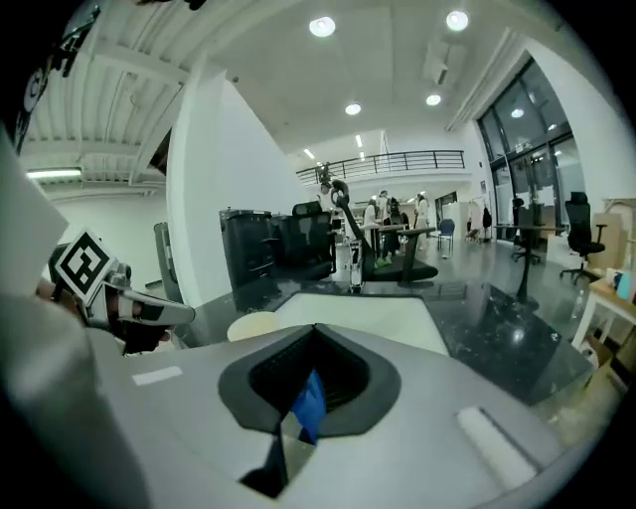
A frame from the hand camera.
**Question:** Camera-to-point 398,279 range?
**Answer:** 90.5 cm.

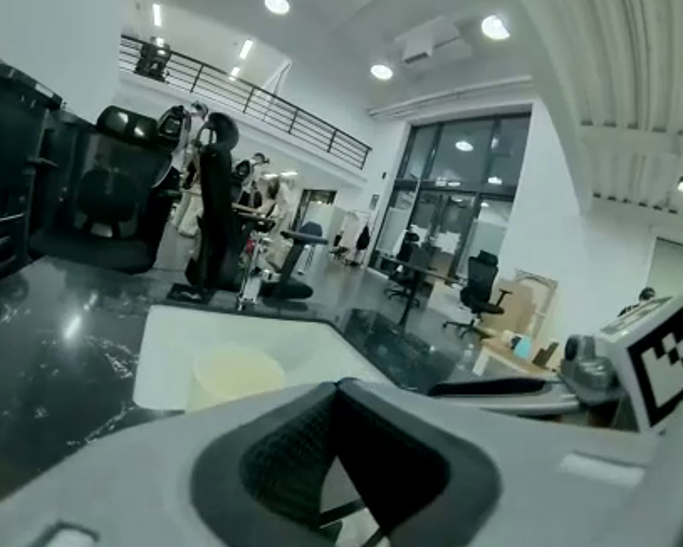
**Question:** Camera-to-mug at 237,373 range?
**Answer:** 20.1 cm.

